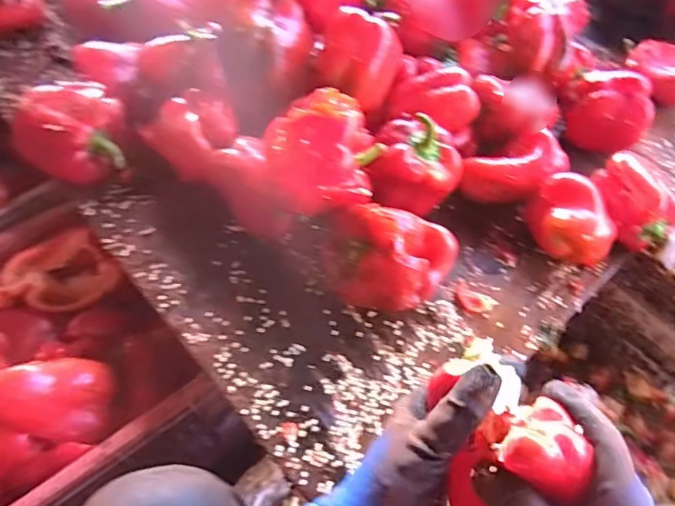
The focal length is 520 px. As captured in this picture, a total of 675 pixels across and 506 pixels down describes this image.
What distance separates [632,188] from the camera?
51.2 centimetres

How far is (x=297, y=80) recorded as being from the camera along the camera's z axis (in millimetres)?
609

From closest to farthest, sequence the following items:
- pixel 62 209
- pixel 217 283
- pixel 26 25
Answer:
pixel 217 283
pixel 62 209
pixel 26 25

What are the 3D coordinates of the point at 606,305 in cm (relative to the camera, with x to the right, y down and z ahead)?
(35.9, 7.0, 64.4)

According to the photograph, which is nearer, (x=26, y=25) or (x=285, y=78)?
(x=285, y=78)

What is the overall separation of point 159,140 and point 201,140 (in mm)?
71

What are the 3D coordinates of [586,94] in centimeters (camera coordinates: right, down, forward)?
(31.7, -20.4, 62.3)

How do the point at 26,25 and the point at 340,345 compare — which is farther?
the point at 26,25

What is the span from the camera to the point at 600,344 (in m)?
0.688

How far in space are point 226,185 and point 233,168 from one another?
32 mm

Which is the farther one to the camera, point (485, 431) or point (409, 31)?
point (409, 31)

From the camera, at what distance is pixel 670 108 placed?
0.681 metres

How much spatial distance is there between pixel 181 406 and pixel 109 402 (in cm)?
7.9

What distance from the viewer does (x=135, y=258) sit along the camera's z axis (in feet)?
2.009

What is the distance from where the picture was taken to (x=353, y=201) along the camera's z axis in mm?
494

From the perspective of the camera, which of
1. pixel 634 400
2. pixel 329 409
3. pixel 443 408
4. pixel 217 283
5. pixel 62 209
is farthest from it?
pixel 62 209

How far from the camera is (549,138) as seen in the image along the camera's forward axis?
558 millimetres

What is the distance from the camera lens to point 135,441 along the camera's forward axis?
1.896 feet

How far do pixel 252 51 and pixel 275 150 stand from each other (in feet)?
0.566

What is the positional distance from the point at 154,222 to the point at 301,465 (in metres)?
0.332

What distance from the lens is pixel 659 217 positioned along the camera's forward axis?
50.4cm

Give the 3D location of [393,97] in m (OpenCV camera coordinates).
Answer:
(0.070, -0.187, 0.625)

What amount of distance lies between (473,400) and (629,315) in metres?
0.422
